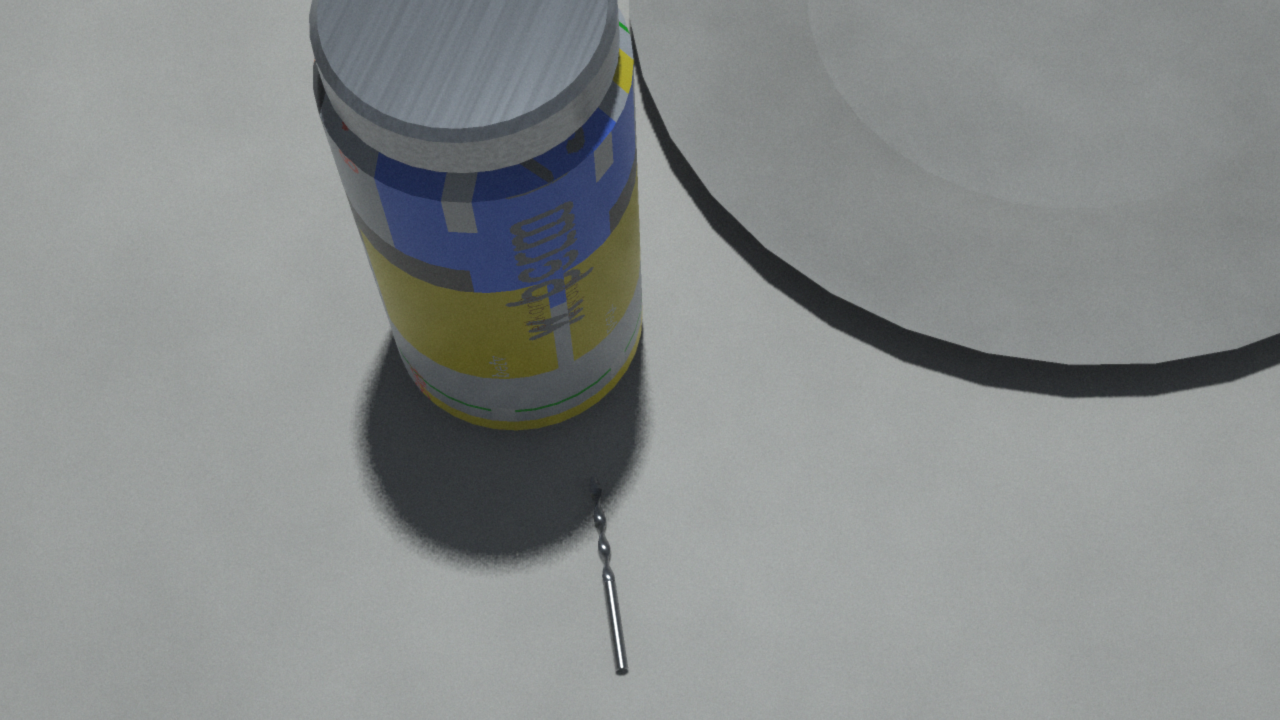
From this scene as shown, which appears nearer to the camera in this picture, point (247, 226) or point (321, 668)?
point (321, 668)

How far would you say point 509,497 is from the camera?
1.472ft

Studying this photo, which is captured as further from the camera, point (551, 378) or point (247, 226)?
point (247, 226)

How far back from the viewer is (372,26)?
0.338m

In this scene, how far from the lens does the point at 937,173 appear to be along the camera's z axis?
48.4 centimetres

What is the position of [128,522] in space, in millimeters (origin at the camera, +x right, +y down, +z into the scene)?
(-135, 43, 447)

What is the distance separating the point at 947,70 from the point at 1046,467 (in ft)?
0.411

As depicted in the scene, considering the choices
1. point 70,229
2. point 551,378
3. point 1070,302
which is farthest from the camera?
point 70,229

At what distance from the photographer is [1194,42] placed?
0.502 meters

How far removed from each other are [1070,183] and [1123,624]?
12.8 centimetres

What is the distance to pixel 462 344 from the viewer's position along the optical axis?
0.406 m

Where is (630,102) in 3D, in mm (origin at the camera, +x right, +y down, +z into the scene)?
(-2, -55, 359)

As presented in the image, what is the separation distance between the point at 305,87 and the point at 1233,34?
0.276 m

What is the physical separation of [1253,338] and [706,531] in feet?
0.504

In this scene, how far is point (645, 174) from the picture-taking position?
49.0cm

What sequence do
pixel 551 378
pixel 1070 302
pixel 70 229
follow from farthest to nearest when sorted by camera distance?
pixel 70 229, pixel 1070 302, pixel 551 378

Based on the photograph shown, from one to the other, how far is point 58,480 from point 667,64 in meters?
0.205

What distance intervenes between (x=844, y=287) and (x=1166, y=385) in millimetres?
91

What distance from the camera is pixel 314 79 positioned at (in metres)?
0.357

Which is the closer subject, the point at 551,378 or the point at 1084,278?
the point at 551,378

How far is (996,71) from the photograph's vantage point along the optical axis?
1.636 ft

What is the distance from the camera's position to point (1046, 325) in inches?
17.82

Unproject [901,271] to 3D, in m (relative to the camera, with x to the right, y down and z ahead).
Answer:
(0.071, -0.024, 0.461)
